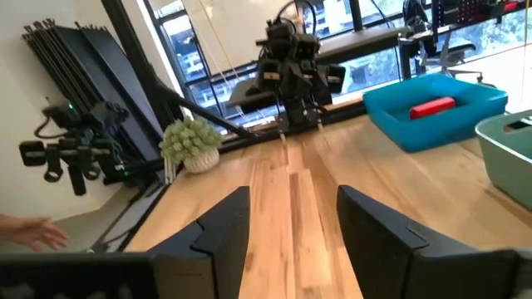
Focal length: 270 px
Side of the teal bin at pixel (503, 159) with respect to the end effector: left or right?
With respect to the fingers, the teal bin at pixel (503, 159) is located on the right.

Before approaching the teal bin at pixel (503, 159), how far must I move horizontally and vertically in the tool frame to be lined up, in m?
In the end effector's frame, pointing the fingers straight at the teal bin at pixel (503, 159) calls for a shift of 0.260 metres right and 0.063 metres down.

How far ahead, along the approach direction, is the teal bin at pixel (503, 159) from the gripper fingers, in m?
Along the tool axis, the teal bin at pixel (503, 159) sits beyond the tool tip by 0.193 metres.

